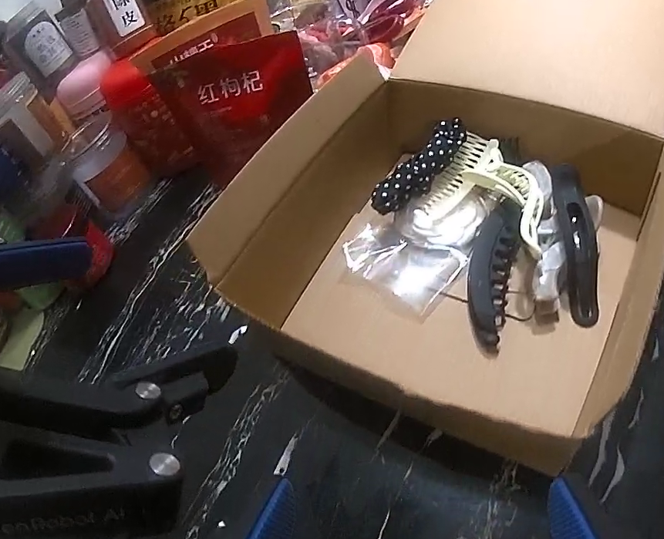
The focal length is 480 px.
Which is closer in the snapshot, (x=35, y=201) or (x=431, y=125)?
(x=431, y=125)

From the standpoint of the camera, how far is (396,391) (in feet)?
0.796

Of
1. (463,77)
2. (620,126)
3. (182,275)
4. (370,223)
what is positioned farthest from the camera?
(182,275)

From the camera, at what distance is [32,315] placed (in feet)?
1.706

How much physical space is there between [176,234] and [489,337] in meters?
0.349

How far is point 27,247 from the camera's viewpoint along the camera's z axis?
6.57 inches

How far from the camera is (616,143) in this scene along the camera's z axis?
30.5cm

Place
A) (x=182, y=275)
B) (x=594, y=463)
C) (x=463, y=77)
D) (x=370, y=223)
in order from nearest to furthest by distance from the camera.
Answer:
(x=594, y=463), (x=463, y=77), (x=370, y=223), (x=182, y=275)

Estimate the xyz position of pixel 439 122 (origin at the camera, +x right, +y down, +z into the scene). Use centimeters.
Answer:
(8.8, -13.0, 39.3)

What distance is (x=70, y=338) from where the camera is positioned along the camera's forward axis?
470mm

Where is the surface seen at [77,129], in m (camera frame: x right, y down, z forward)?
(-0.319, -0.183, 0.513)

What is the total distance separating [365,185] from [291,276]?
4.38 inches

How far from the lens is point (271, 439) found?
0.329m

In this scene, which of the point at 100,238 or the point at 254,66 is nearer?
the point at 254,66

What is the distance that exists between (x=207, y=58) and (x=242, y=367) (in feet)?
0.900

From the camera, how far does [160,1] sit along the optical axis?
50.1 centimetres

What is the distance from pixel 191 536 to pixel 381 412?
0.173m

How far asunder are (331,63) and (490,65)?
0.682 feet

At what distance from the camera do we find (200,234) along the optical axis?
0.963 ft

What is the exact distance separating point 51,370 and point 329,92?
1.314 ft

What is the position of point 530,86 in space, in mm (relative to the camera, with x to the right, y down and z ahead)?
(147, -150, 333)

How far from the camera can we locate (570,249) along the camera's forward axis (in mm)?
295

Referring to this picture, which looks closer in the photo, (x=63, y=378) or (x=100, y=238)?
(x=63, y=378)
